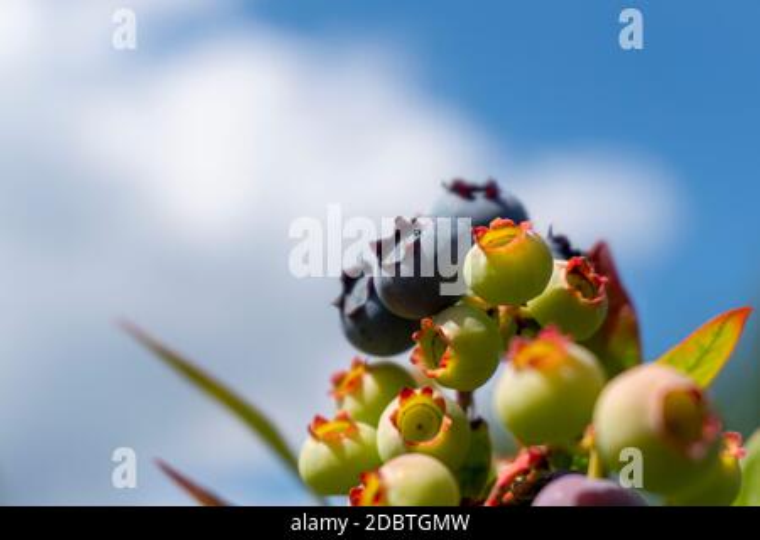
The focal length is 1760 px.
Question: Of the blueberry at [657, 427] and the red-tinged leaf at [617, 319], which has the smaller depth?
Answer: blueberry

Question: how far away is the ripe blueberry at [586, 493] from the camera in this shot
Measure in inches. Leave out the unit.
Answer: 7.1

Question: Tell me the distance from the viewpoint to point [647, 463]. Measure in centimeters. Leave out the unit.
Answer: 17.7

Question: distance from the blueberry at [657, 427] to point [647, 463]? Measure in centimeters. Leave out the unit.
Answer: 0.6

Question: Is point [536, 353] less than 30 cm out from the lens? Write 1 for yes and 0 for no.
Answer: 1

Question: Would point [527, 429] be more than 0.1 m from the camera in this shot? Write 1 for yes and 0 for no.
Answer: 1

